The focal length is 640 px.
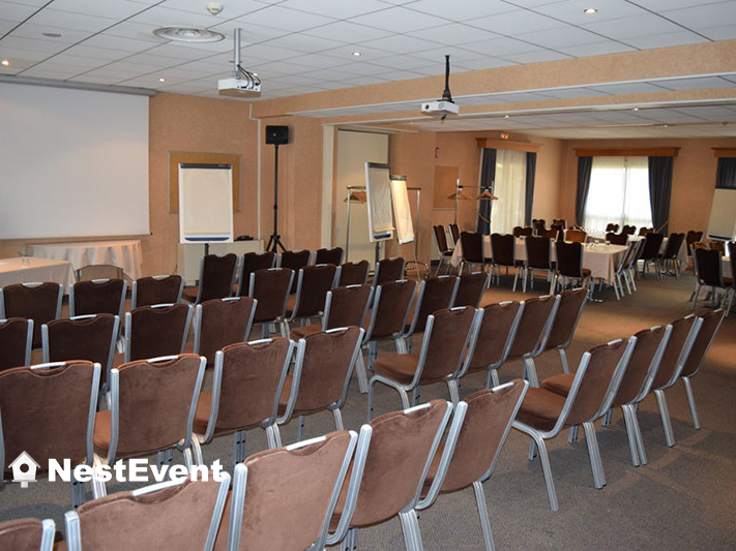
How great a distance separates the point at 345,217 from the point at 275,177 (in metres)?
1.90

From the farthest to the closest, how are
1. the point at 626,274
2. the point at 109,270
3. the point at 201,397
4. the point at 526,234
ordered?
the point at 526,234
the point at 626,274
the point at 109,270
the point at 201,397

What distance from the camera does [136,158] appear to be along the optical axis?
9.99 m

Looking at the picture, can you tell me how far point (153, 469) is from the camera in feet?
12.0

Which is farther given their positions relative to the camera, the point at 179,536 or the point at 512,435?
the point at 512,435

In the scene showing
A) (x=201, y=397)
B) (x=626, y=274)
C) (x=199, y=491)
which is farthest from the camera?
(x=626, y=274)

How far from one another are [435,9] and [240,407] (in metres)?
3.30

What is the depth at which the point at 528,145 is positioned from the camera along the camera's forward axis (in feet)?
55.5

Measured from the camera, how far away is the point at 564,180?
18784 mm

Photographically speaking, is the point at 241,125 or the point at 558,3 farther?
the point at 241,125

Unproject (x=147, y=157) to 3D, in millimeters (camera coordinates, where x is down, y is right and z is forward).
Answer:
(-1890, -3533, 10123)

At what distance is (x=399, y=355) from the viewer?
477 cm

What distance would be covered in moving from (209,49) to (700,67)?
15.6ft

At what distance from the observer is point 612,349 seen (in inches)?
143

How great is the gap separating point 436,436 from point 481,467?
0.43 meters

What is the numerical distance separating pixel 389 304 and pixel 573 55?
3358mm

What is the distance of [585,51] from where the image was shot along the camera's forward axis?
627cm

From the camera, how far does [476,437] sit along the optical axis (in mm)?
2783

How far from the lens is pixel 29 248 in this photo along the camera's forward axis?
9136mm

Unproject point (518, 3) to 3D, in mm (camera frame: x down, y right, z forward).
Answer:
(-1951, 1075, 4580)

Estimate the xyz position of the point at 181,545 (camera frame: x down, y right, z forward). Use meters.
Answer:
(0.83, -0.58, 1.95)

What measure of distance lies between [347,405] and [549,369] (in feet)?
7.73

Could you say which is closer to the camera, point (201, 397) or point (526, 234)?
point (201, 397)
